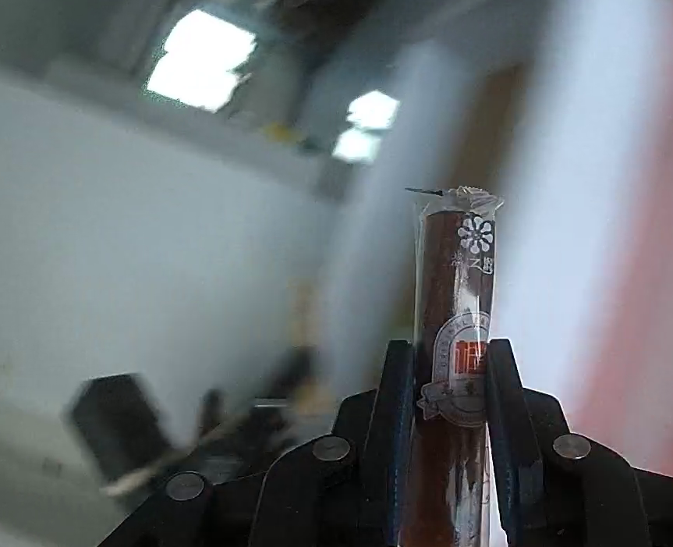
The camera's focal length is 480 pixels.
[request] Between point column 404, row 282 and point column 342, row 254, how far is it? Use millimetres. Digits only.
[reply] 80
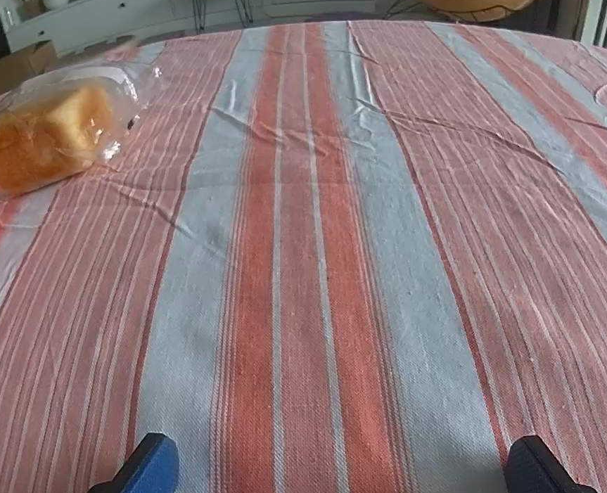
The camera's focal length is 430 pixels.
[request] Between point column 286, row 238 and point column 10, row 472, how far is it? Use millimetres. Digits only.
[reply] 136
